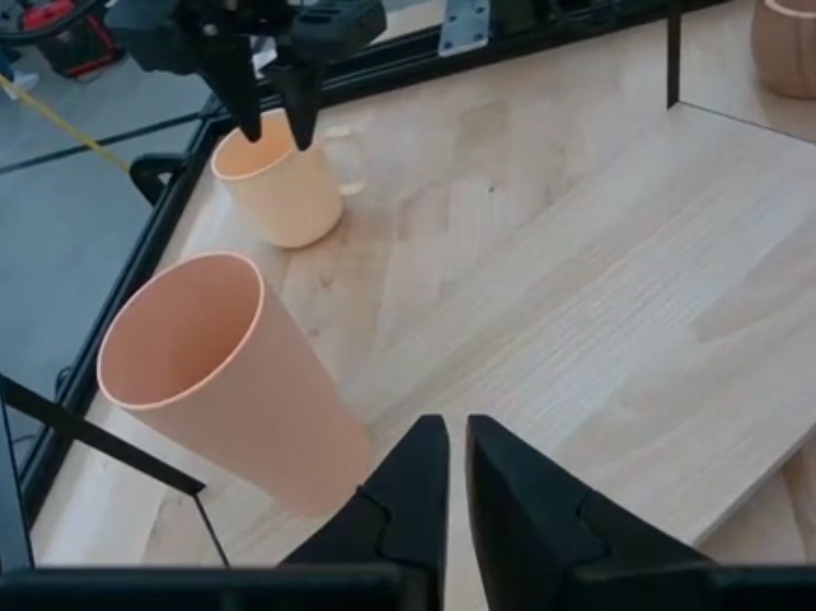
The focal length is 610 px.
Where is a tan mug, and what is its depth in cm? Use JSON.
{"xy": [282, 185], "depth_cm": 46.7}
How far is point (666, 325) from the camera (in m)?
0.308
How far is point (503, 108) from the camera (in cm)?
54.8
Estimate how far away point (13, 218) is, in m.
2.824
